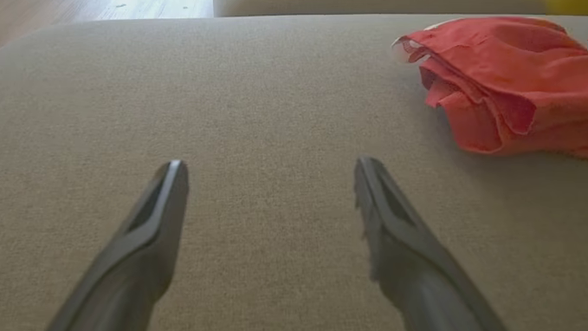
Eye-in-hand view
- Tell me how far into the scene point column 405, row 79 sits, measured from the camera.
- approx. 35.1 cm
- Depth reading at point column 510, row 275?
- approx. 23.0 cm
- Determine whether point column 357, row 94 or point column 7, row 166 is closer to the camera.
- point column 7, row 166
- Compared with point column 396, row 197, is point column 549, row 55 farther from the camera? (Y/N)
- Y
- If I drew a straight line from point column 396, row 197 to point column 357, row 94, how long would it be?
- approx. 24.9 cm
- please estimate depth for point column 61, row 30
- approx. 44.0 cm
